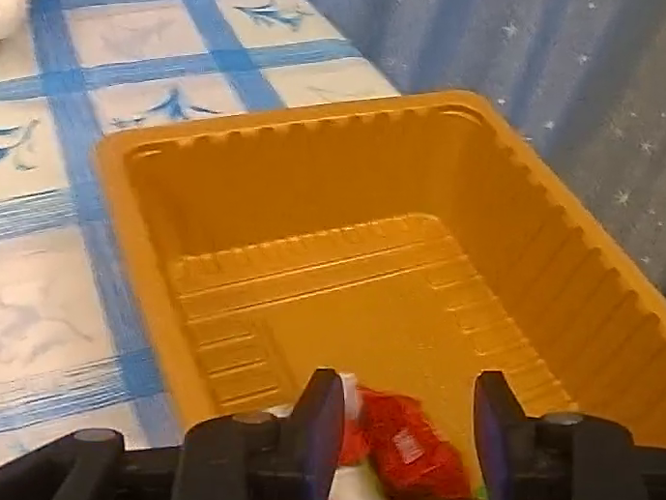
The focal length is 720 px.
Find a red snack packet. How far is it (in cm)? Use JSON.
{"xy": [413, 461], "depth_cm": 26.5}
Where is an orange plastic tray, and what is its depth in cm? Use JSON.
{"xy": [402, 243], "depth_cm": 40.1}
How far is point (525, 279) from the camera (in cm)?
37.2
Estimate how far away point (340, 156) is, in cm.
37.4
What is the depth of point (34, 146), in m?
0.38
